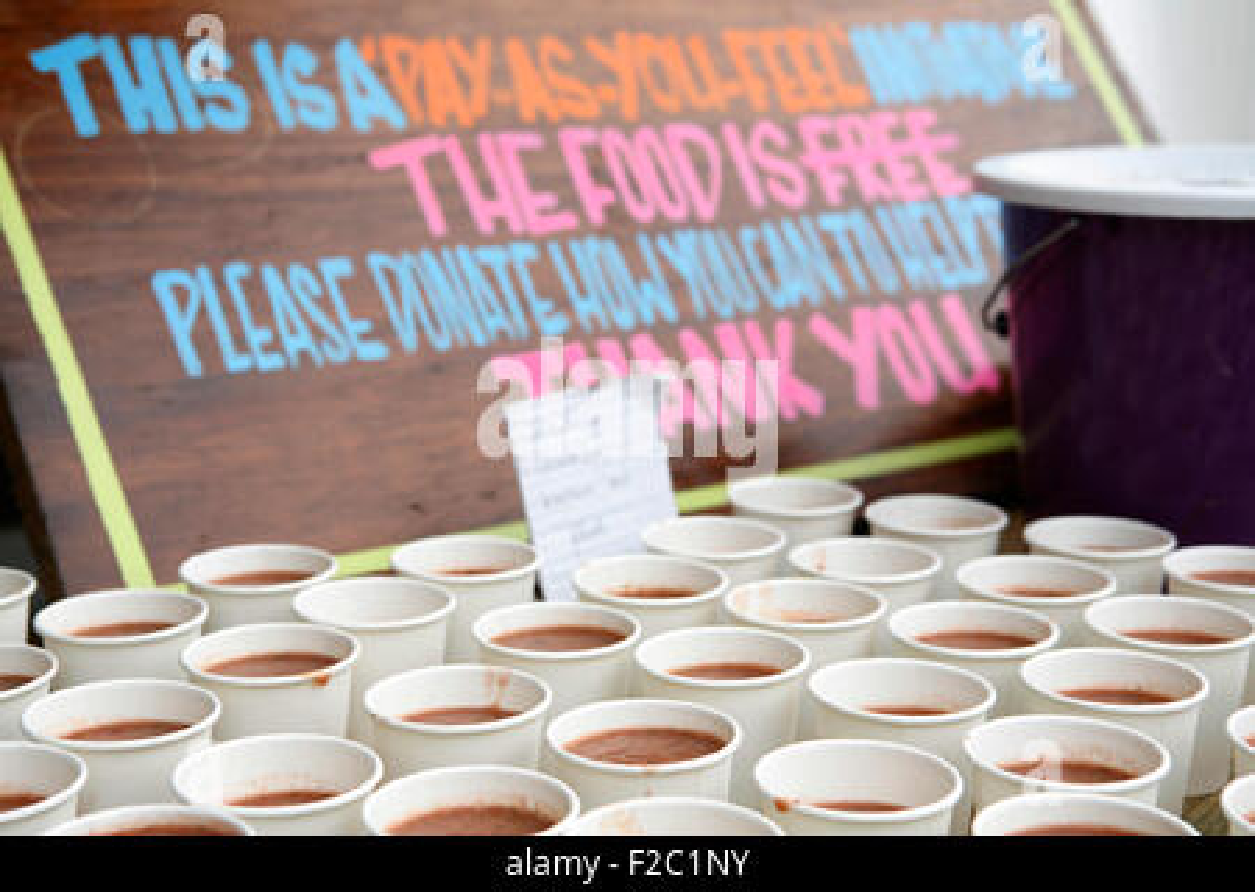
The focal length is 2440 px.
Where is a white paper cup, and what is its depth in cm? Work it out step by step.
Position in the image: (1075, 815)
Opposite edges: (977, 815), (1197, 832)
Span in pixels = √((1197 − 977)² + (832 − 815)²) = 221 px
Physical span ≈ 8.5 cm
Distance from the camera = focal length × physical span ÷ span in pixels = 2440 × 8.5 ÷ 221 = 93.8 cm
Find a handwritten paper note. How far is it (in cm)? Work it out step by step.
Position in the image: (589, 475)
Opposite edges: (567, 597), (606, 386)
Span in pixels = √((606 − 567)² + (597 − 386)²) = 215 px
Physical span ≈ 11.4 cm
Distance from the camera = focal length × physical span ÷ span in pixels = 2440 × 11.4 ÷ 215 = 129.4 cm
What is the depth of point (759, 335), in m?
1.431
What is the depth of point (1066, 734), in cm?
101.8
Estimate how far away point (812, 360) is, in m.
1.448
